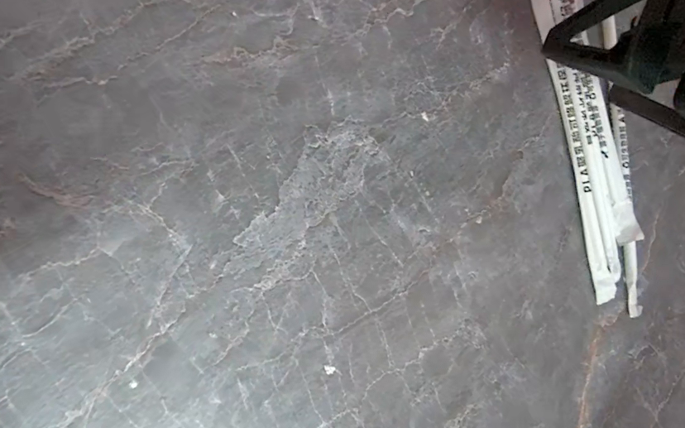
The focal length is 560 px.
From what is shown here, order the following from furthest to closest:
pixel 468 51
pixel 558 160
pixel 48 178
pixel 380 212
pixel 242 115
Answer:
pixel 558 160 > pixel 468 51 > pixel 380 212 > pixel 242 115 > pixel 48 178

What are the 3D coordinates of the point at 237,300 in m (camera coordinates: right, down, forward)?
(-0.048, 0.036, 0.240)

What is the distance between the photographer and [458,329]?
32.5 cm

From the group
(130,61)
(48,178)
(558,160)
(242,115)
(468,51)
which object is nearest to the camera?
(48,178)

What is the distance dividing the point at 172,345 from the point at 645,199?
0.370m

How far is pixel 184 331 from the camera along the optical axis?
22.3 cm

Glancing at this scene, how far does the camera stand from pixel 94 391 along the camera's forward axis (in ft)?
0.646

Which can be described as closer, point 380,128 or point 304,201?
point 304,201

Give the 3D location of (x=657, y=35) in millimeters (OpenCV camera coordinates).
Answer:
(131, -73, 279)

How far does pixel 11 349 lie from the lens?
17.9 cm

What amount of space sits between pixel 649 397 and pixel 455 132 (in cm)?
22.9

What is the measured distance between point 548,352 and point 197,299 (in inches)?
9.17

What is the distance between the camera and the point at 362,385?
0.918 feet

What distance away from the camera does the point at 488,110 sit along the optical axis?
0.359 metres

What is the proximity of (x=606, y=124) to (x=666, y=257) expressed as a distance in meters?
0.107

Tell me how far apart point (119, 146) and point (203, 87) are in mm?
48

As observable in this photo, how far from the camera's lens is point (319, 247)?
0.890 ft

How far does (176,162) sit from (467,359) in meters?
0.191

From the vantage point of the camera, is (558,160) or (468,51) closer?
(468,51)

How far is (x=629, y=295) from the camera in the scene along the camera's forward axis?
42.9 cm

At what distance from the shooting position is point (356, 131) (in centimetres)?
29.3

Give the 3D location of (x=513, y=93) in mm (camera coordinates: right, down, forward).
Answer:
(98, -69, 375)

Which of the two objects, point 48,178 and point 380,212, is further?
point 380,212
